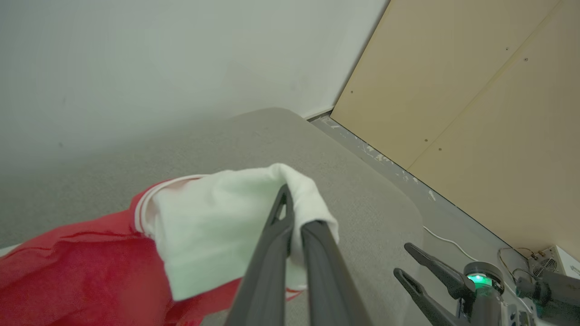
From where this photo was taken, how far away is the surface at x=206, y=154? From where the picture was taken, the surface at x=206, y=154 is about 38.7 cm away.
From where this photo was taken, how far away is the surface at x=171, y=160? From where the picture was taken, the surface at x=171, y=160 is about 35.6 cm away.
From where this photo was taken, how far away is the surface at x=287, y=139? From where the picture was taken, the surface at x=287, y=139 is about 50.6 cm away.
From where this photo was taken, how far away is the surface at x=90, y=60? From where the picture was taken, the surface at x=90, y=60 is about 36.2 cm away.
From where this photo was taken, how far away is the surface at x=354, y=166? From where the picture was taken, the surface at x=354, y=166 is about 52.2 cm away.
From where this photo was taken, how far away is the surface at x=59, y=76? From where the picture was taken, the surface at x=59, y=76 is about 34.1 cm away.
